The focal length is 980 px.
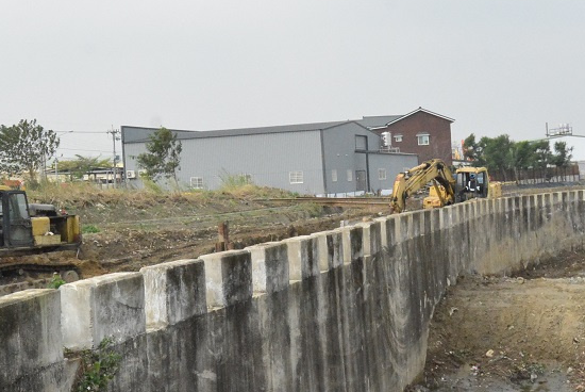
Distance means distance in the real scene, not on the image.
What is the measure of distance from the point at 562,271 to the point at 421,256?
15.4 metres

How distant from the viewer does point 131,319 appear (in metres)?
6.84

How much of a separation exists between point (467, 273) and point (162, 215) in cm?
1660

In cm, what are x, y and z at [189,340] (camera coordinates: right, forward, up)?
(-80, 774, -113)

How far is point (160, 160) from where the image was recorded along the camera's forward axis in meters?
51.8

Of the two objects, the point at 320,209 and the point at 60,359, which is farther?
the point at 320,209

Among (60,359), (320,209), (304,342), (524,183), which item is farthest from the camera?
(524,183)

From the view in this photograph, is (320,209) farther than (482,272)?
Yes

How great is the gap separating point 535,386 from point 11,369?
1149 cm

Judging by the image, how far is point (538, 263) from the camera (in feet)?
111

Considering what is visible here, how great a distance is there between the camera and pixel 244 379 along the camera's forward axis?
8769 mm

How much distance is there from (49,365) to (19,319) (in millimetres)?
471

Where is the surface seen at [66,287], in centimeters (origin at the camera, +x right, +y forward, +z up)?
(-145, 637, -58)

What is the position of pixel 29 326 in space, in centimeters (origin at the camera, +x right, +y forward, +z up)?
(-149, 565, -74)

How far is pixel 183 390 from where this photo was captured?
7.54 metres

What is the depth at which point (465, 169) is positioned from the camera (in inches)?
1444

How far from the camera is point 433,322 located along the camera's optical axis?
18048mm

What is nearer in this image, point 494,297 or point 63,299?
point 63,299

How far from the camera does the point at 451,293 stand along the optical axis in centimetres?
1992

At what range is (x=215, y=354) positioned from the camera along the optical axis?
8.21 meters

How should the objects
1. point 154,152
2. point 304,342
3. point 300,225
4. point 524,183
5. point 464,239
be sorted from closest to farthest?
1. point 304,342
2. point 464,239
3. point 300,225
4. point 154,152
5. point 524,183

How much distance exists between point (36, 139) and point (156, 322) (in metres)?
41.4

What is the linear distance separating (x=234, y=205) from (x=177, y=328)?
1320 inches
